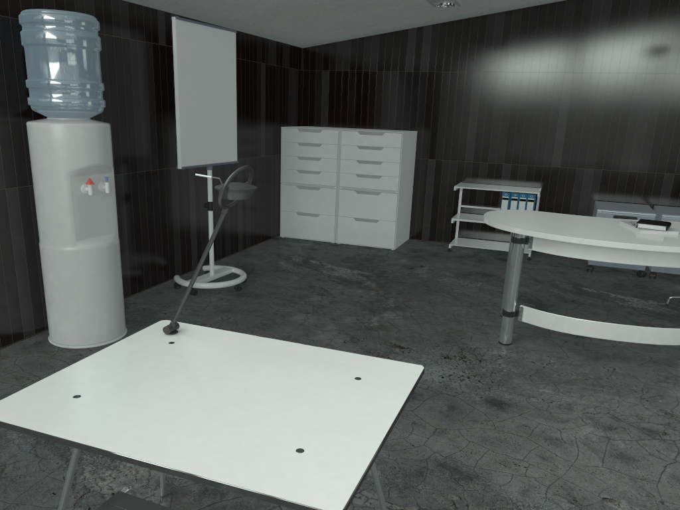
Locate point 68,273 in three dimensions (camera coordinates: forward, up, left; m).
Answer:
(3.19, -0.10, 1.47)

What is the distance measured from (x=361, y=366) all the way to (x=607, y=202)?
4.72 meters

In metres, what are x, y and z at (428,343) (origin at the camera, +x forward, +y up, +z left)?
(3.57, -0.54, -0.54)

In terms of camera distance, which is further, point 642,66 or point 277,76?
point 277,76

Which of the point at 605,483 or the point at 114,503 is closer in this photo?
the point at 114,503

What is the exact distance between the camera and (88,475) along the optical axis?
2226 millimetres

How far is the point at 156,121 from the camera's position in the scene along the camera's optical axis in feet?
14.0

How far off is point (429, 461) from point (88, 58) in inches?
101

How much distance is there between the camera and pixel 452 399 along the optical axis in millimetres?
2896

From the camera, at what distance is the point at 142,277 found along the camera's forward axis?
171 inches

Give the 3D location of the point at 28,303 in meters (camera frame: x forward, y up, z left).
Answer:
(3.41, -0.28, 1.81)

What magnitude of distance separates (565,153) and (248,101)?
3085 mm

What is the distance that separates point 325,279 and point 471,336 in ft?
4.91

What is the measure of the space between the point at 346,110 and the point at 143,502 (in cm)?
544

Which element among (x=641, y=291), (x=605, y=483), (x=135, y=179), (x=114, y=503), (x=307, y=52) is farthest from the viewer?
(x=307, y=52)

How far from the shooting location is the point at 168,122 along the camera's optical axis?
441cm

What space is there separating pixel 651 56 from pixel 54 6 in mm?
4860

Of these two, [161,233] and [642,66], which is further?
[642,66]

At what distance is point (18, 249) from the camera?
3.30 metres

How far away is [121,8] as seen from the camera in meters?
3.83

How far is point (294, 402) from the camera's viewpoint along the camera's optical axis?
1460 mm

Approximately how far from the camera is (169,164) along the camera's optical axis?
4.48 metres

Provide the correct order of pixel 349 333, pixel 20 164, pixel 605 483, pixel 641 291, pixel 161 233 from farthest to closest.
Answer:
pixel 641 291, pixel 161 233, pixel 349 333, pixel 20 164, pixel 605 483
